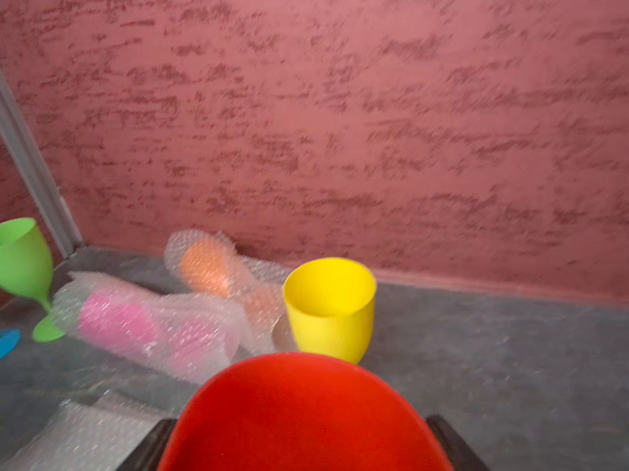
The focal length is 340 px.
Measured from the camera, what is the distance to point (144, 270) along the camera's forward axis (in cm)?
65.8

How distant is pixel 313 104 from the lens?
0.489 meters

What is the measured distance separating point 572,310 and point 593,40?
0.314 metres

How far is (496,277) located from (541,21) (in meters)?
0.324

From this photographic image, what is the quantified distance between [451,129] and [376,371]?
30.6cm

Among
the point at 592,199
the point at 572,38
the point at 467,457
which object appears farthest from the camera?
the point at 592,199

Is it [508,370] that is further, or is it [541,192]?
[541,192]

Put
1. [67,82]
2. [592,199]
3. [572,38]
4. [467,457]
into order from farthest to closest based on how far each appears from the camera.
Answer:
1. [67,82]
2. [592,199]
3. [572,38]
4. [467,457]

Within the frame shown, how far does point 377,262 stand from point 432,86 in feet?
0.875

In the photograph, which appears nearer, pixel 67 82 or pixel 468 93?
pixel 468 93

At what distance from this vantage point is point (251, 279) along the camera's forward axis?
0.460m

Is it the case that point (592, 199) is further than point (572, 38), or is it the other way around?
point (592, 199)

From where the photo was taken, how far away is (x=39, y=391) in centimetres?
43.6

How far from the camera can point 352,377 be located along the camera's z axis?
9.2cm

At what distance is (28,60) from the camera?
58.4 centimetres

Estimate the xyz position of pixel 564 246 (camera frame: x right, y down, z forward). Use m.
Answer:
(0.348, 0.015, 0.504)

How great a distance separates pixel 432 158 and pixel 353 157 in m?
0.107

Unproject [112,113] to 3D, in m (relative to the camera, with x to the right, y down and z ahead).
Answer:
(-0.355, -0.199, 0.588)

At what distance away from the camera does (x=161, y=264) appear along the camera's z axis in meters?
0.672

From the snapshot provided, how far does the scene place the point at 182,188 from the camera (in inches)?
24.71

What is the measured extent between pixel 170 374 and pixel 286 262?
288 mm

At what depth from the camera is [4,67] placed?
60.7 centimetres

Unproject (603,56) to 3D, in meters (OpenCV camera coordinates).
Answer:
(0.308, -0.178, 0.394)
